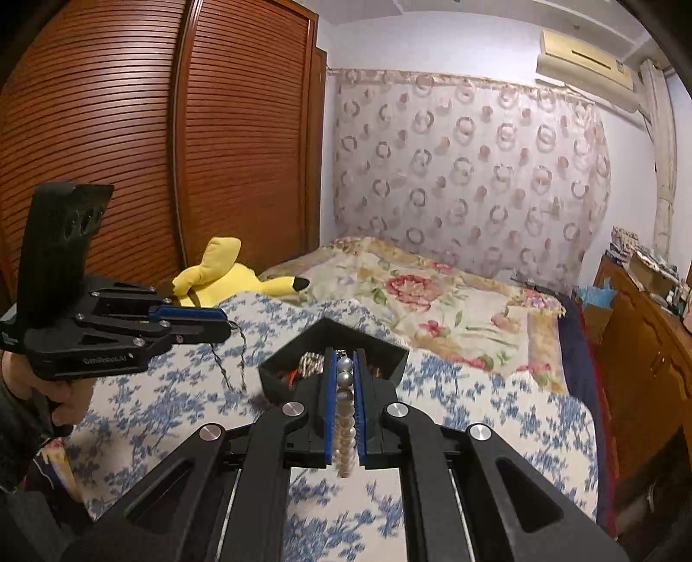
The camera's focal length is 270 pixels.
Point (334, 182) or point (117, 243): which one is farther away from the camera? point (334, 182)
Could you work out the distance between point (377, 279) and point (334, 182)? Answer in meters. about 1.4 m
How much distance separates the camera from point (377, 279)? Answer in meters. about 1.2 m
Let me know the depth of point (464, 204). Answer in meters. about 1.8 m
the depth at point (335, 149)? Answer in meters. about 2.1 m
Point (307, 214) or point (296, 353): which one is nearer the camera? point (296, 353)
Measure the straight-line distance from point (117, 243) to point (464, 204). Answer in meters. about 2.1 m
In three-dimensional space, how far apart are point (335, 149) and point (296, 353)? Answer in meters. about 2.2 m
